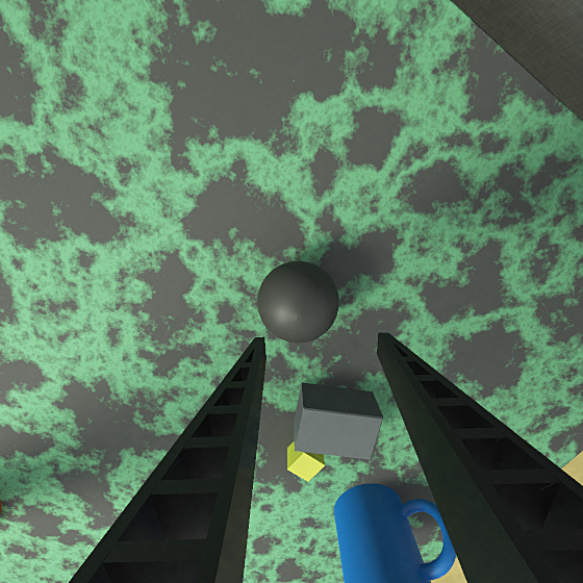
The z-distance from the camera to the mug at x=385, y=537 is 256 mm.
The ball at x=298, y=302 lies at a distance from the cube at x=304, y=462 of about 163 mm.
The vector from the block at x=336, y=421 to the mug at x=385, y=537 has a length of 116 mm.
The camera's distance to the block at x=336, y=421 is greater than its distance to the ball at x=298, y=302 by 53 mm.
In this photo, of the surface at x=574, y=60 and the cube at x=304, y=462, the one closer to the camera is the cube at x=304, y=462.
The estimated depth of the surface at x=97, y=490 from the camera is 302 mm.
Seen from the camera, of the surface at x=89, y=360 and the surface at x=195, y=31 the further one is the surface at x=89, y=360.
